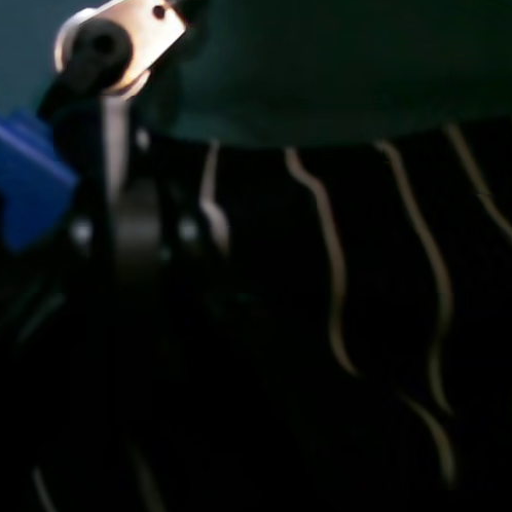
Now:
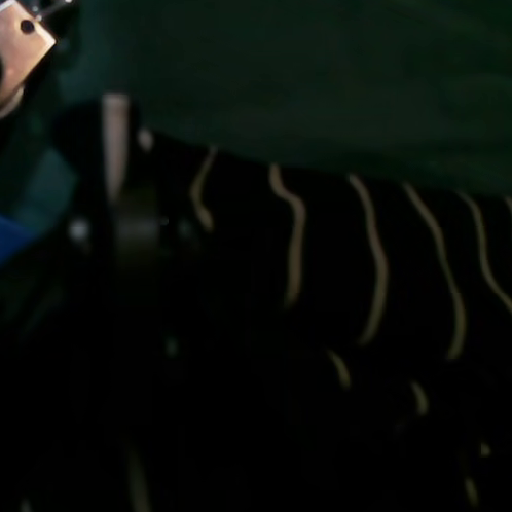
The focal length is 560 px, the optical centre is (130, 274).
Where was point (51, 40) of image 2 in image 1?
[182, 27]
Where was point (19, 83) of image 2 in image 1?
[146, 67]
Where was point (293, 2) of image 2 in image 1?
[433, 9]
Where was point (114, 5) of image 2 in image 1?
out of view
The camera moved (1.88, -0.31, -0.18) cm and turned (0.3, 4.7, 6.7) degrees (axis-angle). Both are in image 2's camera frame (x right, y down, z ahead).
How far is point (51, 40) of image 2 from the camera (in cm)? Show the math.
Match in image 1: (182, 27)
Lens distortion: small
Corrected for the turn = (182, 27) rotated by (-0.3, -4.7, -6.7) degrees = (107, 29)
Parallax in x = 107 - 51 = 56 px
Pixels from centre = 107 - 130 = -23 px
Depth = (focal length × move right - pixels from centre × move ahead) / parallax = (560 × 1.88 - (-23) × (-0.18)) / 56 = (1052.8 - 4.14) / 56 = 1048.66 / 56 = 18.7 cm
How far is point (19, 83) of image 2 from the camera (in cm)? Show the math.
Match in image 1: (146, 67)
Lens distortion: small
Corrected for the turn = (146, 67) rotated by (-0.3, -4.7, -6.7) degrees = (76, 72)
Parallax in x = 76 - 19 = 57 px
Pixels from centre = 76 - 130 = -54 px
Depth = (focal length × move right - pixels from centre × move ahead) / parallax = (560 × 1.88 - (-54) × (-0.18)) / 57 = (1052.8 - 9.72) / 57 = 1043.08 / 57 = 18.3 cm
